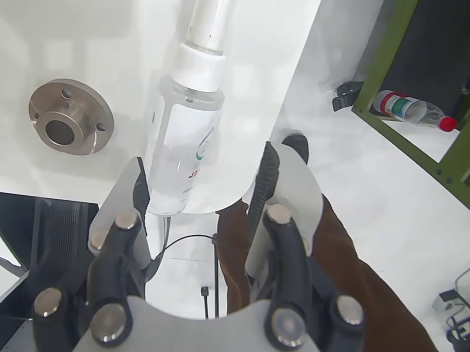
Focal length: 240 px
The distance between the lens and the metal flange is 15 cm.
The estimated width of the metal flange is 5 cm.
